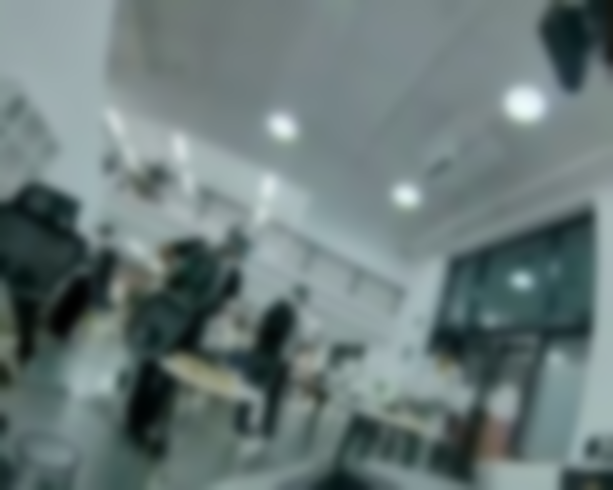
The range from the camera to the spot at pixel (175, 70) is five hundred seventy-one centimetres.
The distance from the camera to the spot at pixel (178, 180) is six hundred seventy-three centimetres.
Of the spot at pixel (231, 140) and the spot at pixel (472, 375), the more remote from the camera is the spot at pixel (231, 140).
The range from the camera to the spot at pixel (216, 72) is five hundred fifty-three centimetres.
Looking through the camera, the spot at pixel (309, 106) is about five hundred forty-nine centimetres away.
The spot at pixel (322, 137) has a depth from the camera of five hundred eighty-nine centimetres.
